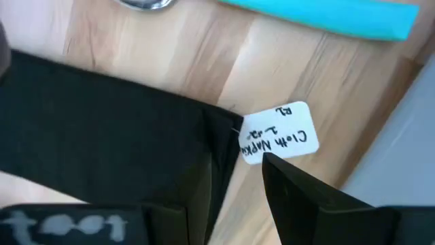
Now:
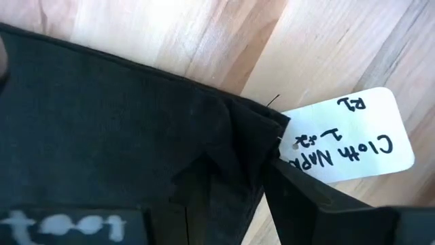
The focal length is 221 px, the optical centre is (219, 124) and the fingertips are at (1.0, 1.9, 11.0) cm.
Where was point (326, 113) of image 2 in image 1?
[268, 116]
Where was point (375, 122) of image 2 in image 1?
[297, 122]
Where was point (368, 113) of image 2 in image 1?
[293, 117]
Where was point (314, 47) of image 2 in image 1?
[259, 77]
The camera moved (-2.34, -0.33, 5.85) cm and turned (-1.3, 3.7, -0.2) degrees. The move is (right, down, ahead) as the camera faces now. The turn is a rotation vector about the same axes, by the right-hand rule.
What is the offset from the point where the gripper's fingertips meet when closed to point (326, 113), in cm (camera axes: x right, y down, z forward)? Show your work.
Match in image 1: (268, 116)
Lens distortion: small
Corrected for the turn = (268, 116) rotated by (1.3, -3.7, 0.2) degrees = (253, 111)
Disparity in x = 253 - 326 = -73 px
Pixels from centre = 253 - 219 = 34 px
Depth = (focal length * move right - pixels from centre * move ahead) / disparity = (221 * (-2.34) - 34 * 5.85) / (-73) = (-517.14 - 198.9) / (-73) = -716.04 / (-73) = 9.8 cm
Right of the camera = (x - centre x) * depth / focal length = (326 - 219) * 9.8 / 221 = 4.7 cm
Down from the camera = (y - centre y) * depth / focal length = (113 - 124) * 9.8 / 221 = -0.5 cm
From the fingertips = (right, down, depth) - fingertips = (4.7, -0.5, 9.8) - (1.0, 1.9, 11.0) = (3.7, -2.4, -1.2) cm
Would the fingertips close on that exact spot? no
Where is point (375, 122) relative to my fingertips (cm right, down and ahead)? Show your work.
Match in image 1: (297, 122)
Lens distortion: small
Corrected for the turn = (297, 122) rotated by (1.3, -3.7, 0.2) degrees = (281, 117)
Disparity in x = 281 - 375 = -94 px
Pixels from centre = 281 - 219 = 62 px
Depth = (focal length * move right - pixels from centre * move ahead) / disparity = (221 * (-2.34) - 62 * 5.85) / (-94) = (-517.14 - 362.7) / (-94) = -879.84 / (-94) = 9.4 cm
Right of the camera = (x - centre x) * depth / focal length = (375 - 219) * 9.4 / 221 = 6.6 cm
Down from the camera = (y - centre y) * depth / focal length = (122 - 124) * 9.4 / 221 = -0.1 cm
From the fingertips = (right, down, depth) - fingertips = (6.6, -0.1, 9.4) - (1.0, 1.9, 11.0) = (5.6, -2.0, -1.6) cm
Would the fingertips close on that exact spot? no
